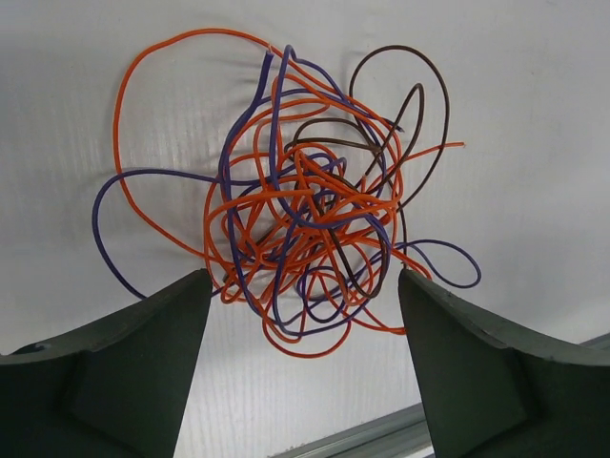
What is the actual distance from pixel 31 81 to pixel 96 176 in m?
0.039

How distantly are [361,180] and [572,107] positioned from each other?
18.4 cm

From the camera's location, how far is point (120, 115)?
0.500ft

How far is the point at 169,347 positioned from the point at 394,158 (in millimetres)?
154

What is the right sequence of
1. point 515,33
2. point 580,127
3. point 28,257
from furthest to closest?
point 580,127, point 515,33, point 28,257

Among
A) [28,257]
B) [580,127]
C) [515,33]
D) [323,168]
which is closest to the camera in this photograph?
[28,257]

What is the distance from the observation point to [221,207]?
16.8cm

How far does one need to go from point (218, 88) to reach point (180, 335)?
4.22 inches

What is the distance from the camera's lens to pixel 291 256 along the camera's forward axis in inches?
7.21

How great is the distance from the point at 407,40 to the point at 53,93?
0.553ft

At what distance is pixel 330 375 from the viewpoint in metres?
0.223

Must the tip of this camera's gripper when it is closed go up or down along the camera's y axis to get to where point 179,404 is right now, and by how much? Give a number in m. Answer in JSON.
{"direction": "down", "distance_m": 0.034}

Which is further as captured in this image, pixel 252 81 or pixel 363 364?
pixel 363 364

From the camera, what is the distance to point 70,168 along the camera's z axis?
0.150 m

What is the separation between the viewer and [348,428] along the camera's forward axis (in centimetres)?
23.9

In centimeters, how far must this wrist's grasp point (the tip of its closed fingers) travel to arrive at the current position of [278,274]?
3.0

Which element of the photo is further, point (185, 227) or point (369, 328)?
point (369, 328)

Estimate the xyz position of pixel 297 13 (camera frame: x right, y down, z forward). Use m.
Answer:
(0.003, -0.104, 0.171)

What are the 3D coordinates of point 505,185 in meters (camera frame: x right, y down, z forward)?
(0.146, -0.036, 0.248)

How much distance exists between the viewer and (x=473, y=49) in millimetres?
214

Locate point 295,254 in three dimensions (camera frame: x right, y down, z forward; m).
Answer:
(0.002, 0.008, 0.183)

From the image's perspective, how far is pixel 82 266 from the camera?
15.9 centimetres

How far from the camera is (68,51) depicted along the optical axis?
0.141 metres

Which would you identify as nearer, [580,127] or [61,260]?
[61,260]

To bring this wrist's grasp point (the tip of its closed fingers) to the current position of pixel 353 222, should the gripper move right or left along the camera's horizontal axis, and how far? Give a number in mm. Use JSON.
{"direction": "right", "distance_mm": 35}

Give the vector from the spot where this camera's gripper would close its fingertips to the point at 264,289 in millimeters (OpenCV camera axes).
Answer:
(-13, 9, 44)

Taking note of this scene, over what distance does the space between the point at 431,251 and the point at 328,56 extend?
0.429 ft
